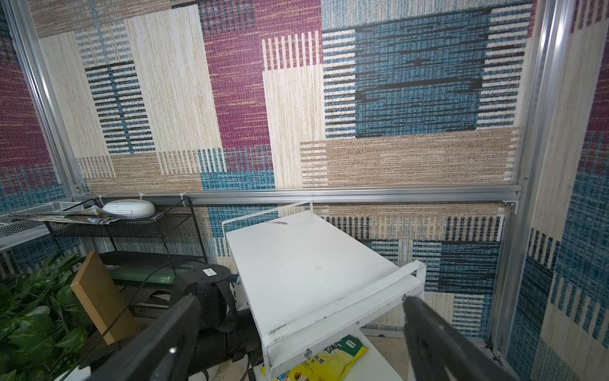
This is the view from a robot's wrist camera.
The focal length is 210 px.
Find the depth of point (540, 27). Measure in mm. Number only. 403
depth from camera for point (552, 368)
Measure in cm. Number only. 43.2
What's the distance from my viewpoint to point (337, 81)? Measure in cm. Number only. 48.4
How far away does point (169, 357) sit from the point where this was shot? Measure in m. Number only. 0.080
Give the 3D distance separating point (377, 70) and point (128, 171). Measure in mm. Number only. 732
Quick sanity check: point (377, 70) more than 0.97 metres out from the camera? Nope.
